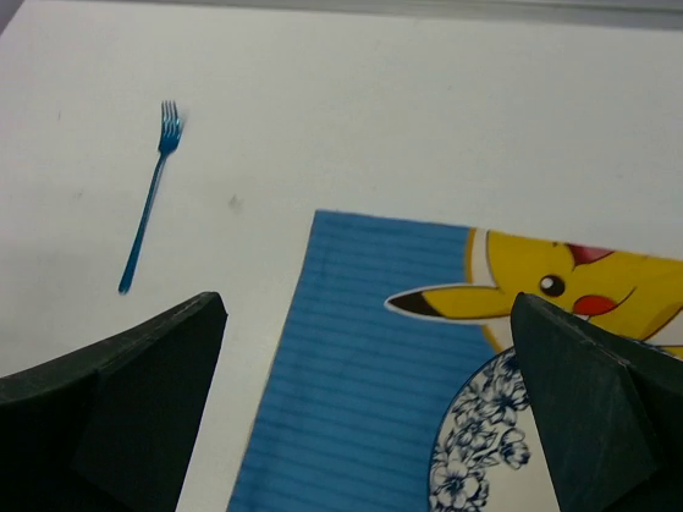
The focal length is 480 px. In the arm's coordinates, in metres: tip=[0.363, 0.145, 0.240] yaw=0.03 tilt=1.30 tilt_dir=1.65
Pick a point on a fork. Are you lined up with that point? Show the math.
Fork: at (149, 194)
Spot straight below the gripper: (435, 394)
Error right in the picture ≈ -0.283 m
Error up in the picture ≈ 0.207 m
Picture right, in the arm's axes = (cos(yaw), sin(yaw)) = (cos(0.03), sin(0.03)) = (1.000, 0.030)
Picture up, in the arm's axes = (-sin(yaw), cos(yaw)) = (-0.030, 1.000)
Move = error right × picture right + error up × picture up = -0.283 × (1.000, 0.030) + 0.207 × (-0.030, 1.000) = (-0.289, 0.199) m
Target = tip + move = (0.363, 0.145) + (-0.289, 0.199) = (0.074, 0.344) m
Length of the move = √((-0.289)² + 0.199²) = 0.351 m
Lined up (within 0.02 m)? 0.351 ≥ 0.02, so no
